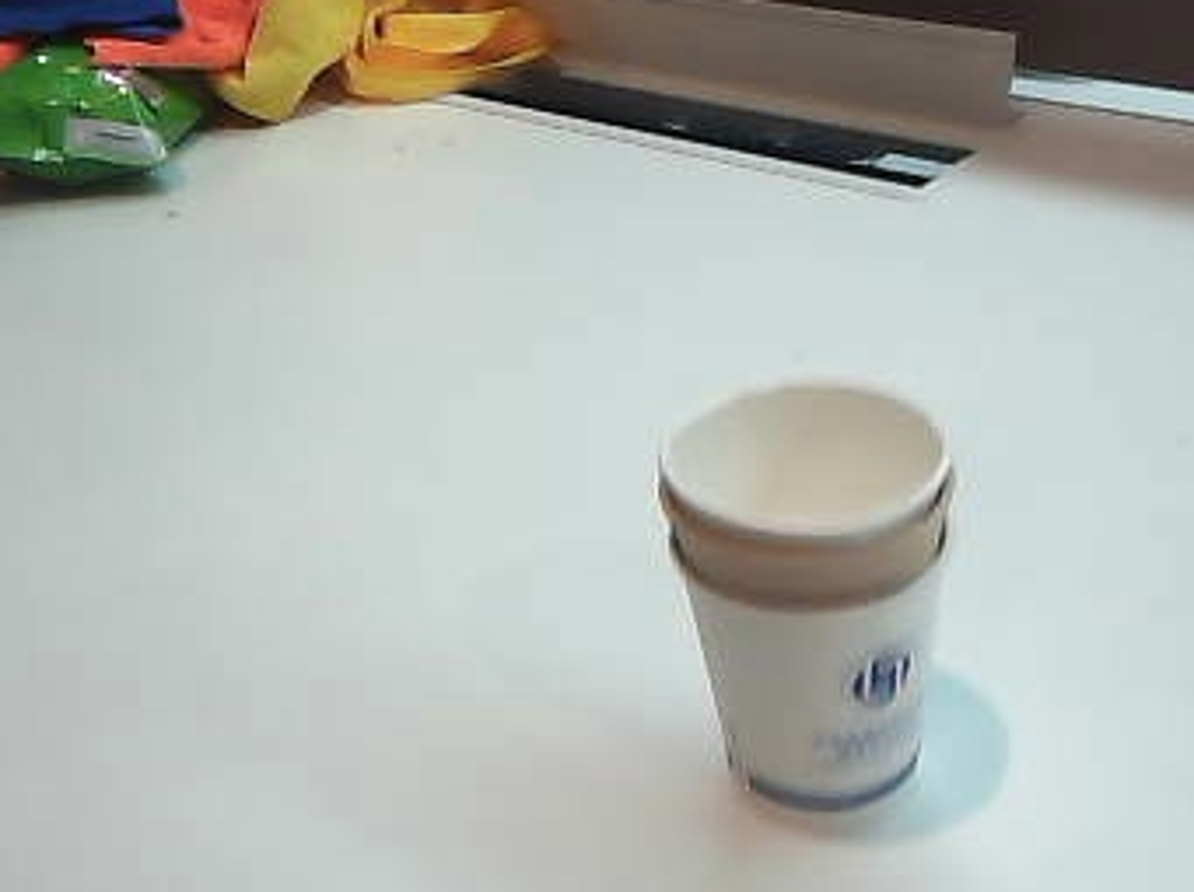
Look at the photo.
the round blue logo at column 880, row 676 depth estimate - 41.3 centimeters.
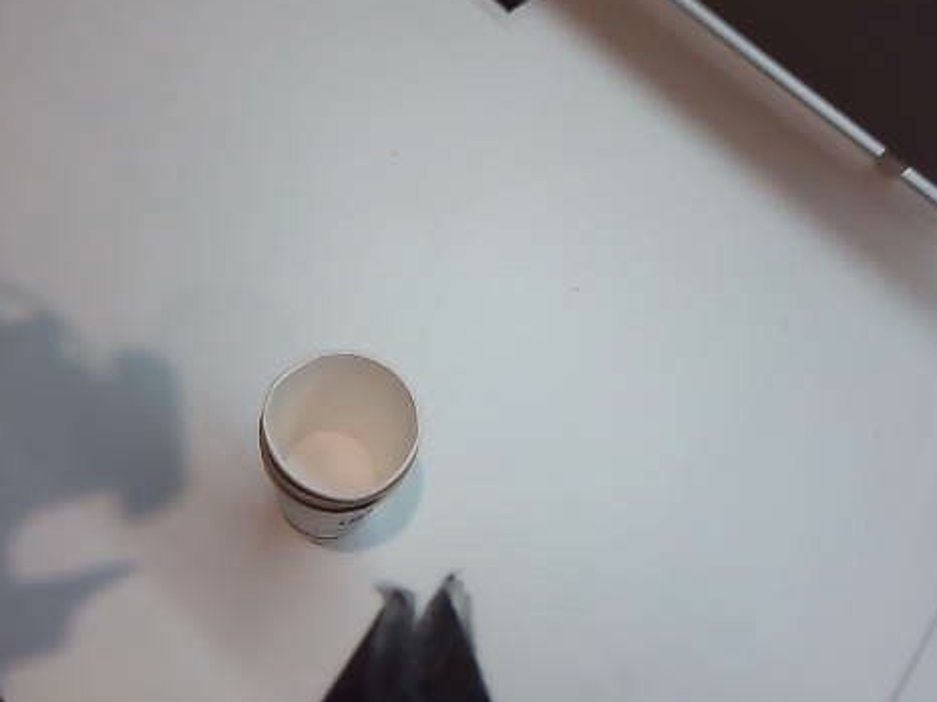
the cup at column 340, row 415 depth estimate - 50.5 centimeters.
